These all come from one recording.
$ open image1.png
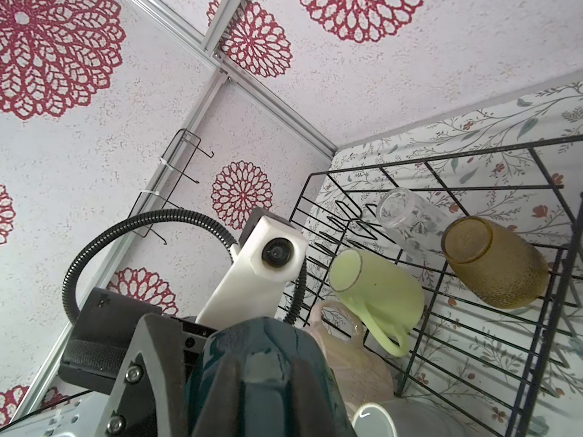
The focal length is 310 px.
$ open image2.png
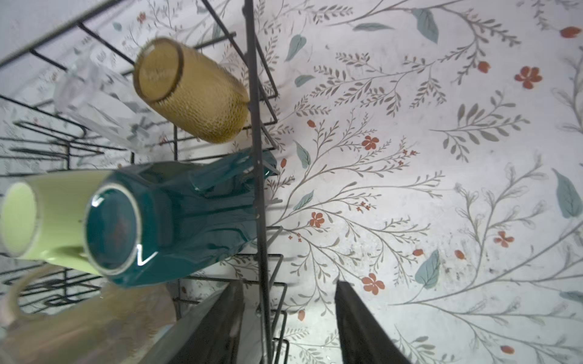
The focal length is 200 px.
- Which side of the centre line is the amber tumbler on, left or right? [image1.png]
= right
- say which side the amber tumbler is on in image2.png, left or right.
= left
